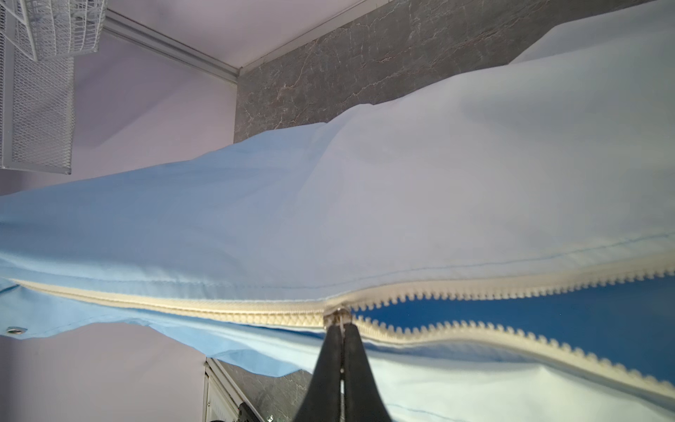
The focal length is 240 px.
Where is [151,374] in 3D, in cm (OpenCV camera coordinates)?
(-47.3, 40.1, 58.8)

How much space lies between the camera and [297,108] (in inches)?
17.32

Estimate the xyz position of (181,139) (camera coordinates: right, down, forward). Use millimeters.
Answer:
(-394, -147, 581)

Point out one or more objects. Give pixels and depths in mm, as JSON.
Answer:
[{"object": "zipper slider", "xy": [338, 315], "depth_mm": 96}]

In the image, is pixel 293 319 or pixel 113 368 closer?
pixel 293 319

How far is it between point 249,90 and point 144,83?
0.218 meters

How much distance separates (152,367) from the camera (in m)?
0.589

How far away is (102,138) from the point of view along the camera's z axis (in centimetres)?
48.1

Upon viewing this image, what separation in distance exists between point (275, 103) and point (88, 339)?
61.1cm

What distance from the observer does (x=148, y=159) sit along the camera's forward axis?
542 millimetres

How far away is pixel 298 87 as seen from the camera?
1.442 ft

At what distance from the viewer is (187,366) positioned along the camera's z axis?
65.0cm

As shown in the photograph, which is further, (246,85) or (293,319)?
(246,85)

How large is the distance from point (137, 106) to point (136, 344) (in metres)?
0.517

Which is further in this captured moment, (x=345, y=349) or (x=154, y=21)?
(x=154, y=21)

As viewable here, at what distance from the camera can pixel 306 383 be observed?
2.62 inches

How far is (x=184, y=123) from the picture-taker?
0.581 m

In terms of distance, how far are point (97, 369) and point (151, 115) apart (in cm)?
53.7
